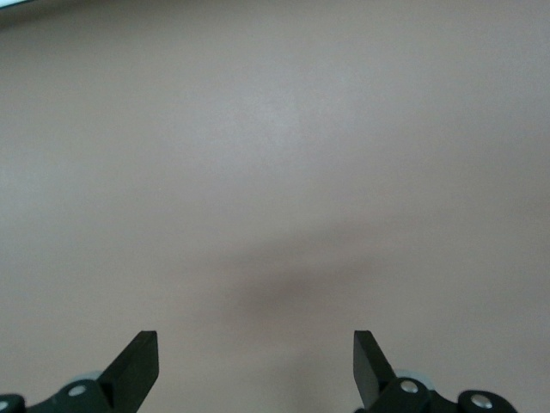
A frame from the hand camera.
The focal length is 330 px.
range to the surface at (436, 241): 23.1 inches.
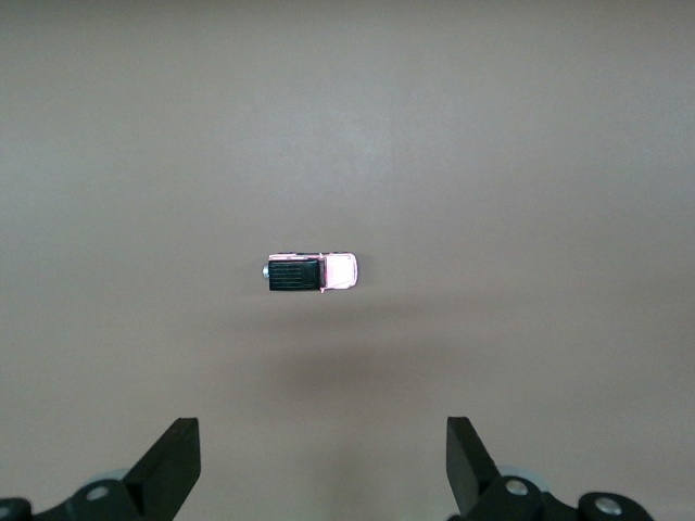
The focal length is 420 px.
range to the surface at (326, 381): 25.5 inches.
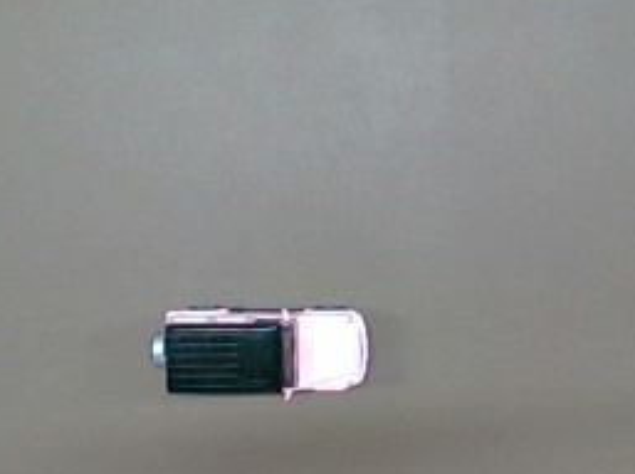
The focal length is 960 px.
range to the surface at (418, 304): 24.1 inches.
